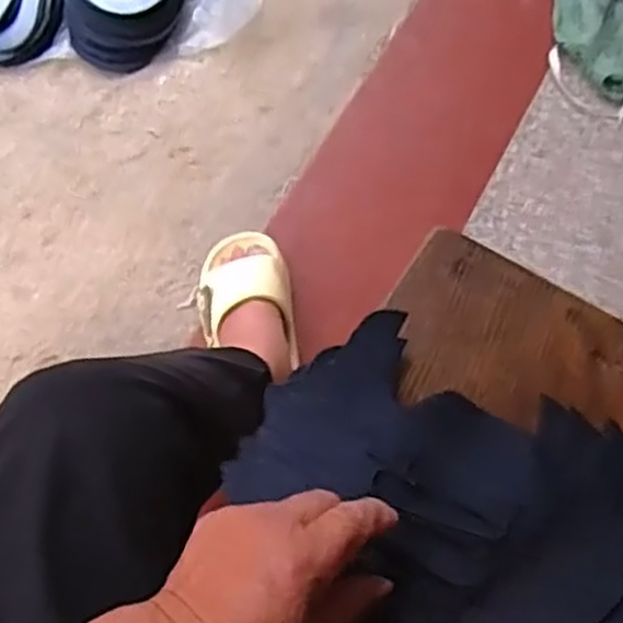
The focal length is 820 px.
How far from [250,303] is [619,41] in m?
0.717

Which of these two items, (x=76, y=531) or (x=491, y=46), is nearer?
(x=76, y=531)

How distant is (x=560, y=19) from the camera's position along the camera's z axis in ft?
4.113

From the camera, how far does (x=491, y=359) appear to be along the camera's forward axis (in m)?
0.509

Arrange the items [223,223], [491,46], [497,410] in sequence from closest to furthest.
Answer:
1. [497,410]
2. [223,223]
3. [491,46]

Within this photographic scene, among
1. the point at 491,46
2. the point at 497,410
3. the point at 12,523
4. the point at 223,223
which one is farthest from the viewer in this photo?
the point at 491,46

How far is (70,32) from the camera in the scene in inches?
47.27

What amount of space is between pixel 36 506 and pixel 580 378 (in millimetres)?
327

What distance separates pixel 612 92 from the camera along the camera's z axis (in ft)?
3.930

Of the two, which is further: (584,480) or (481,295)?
(481,295)

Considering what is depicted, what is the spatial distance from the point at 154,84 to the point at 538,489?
2.994 feet

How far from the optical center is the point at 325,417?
1.487 ft

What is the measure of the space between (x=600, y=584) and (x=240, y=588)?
198 millimetres

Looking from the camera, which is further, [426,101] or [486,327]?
[426,101]

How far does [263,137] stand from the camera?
1128 mm

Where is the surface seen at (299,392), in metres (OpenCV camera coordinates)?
(-0.007, 0.046, 0.463)

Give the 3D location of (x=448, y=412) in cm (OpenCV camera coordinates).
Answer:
(7.3, 5.5, 45.4)

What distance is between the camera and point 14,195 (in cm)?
106.6

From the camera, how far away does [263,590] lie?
1.144ft

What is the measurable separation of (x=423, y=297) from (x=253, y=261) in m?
0.420

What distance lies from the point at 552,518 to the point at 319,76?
0.992m

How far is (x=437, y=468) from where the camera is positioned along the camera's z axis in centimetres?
44.5

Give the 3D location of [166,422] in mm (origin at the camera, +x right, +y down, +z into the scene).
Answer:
(-93, 71, 517)
